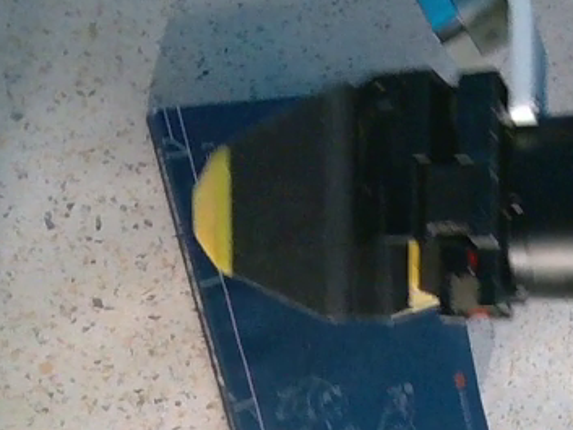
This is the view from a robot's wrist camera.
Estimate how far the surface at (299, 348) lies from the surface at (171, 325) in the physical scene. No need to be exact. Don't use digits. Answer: Five centimetres.
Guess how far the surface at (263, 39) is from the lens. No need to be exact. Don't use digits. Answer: Twenty-nine centimetres.
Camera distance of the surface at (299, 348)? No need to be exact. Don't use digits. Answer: Twenty-six centimetres.
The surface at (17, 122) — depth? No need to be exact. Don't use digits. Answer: Twenty-three centimetres.
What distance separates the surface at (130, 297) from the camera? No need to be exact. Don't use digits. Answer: Twenty-four centimetres.
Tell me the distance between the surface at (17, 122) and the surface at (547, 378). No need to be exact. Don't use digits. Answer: Thirty-one centimetres.
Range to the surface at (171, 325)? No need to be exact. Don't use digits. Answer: Twenty-four centimetres.
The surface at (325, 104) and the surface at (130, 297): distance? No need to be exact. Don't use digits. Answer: Eleven centimetres.
